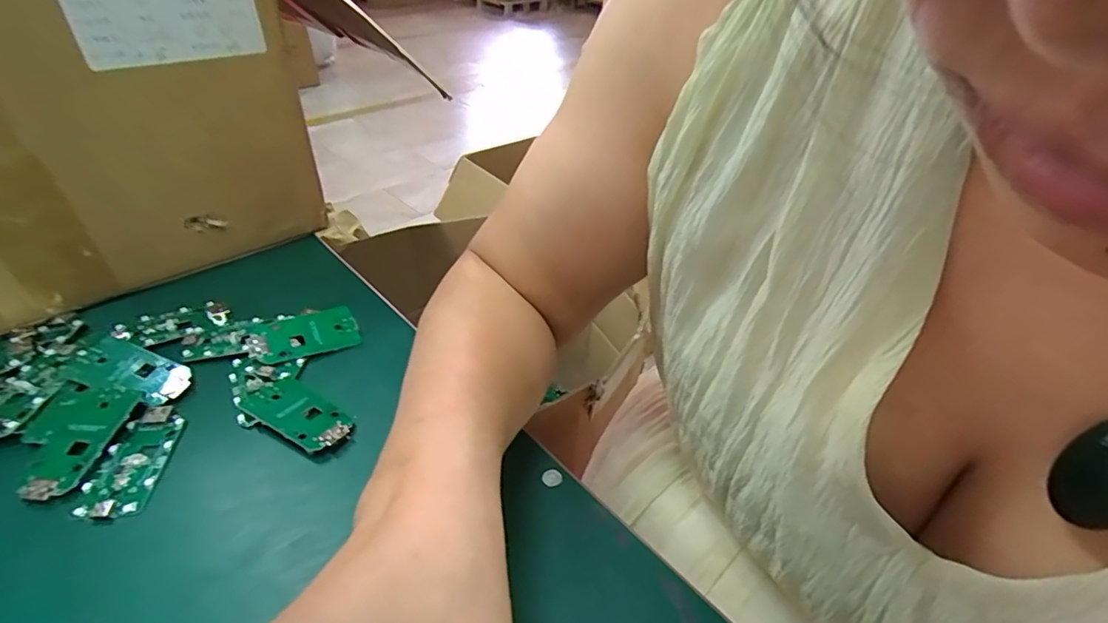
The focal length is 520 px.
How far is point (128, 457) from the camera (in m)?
0.262
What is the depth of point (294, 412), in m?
0.287
